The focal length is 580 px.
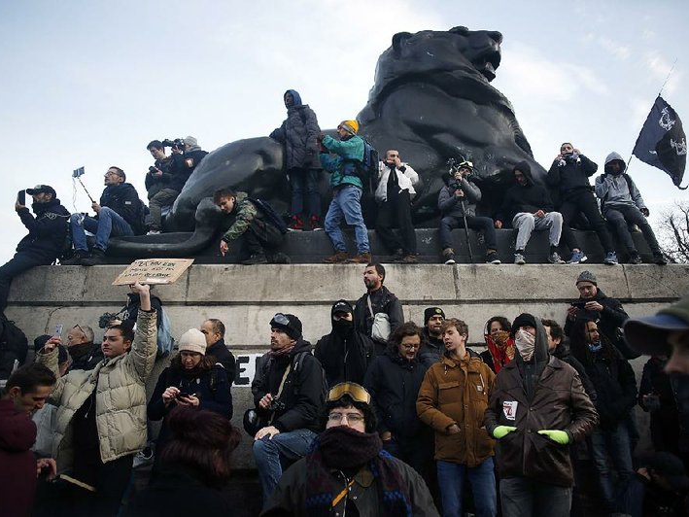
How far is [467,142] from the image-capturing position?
30.9 ft

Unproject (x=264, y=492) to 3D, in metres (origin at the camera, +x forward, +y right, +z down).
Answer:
(4.20, -0.58, 1.69)

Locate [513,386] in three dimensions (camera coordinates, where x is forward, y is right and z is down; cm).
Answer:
(420, 123, 93)

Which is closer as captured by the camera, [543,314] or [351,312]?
[351,312]

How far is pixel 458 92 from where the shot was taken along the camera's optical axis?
9953mm

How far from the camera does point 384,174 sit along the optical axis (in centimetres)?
827

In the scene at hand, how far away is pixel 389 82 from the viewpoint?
33.7 feet

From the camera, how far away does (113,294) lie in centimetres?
752

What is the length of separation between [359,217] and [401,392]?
3369 mm

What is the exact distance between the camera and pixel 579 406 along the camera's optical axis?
405 cm

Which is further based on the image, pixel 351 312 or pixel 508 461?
pixel 351 312

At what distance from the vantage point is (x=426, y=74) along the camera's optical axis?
32.9ft

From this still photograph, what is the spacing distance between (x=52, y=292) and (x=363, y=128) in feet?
18.0

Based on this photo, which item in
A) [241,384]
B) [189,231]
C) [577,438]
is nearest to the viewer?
[577,438]

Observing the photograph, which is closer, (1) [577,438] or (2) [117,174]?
(1) [577,438]

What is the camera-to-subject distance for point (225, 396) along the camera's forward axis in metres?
4.73

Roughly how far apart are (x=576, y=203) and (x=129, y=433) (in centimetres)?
677

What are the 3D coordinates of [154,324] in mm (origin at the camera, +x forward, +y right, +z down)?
(5108, -1676, 577)

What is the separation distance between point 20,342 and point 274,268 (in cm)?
299

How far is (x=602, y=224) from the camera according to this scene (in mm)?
8126

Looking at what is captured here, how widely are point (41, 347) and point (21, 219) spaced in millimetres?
2828

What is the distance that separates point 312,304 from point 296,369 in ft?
8.89

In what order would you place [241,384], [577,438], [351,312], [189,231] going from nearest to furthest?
[577,438] < [351,312] < [241,384] < [189,231]
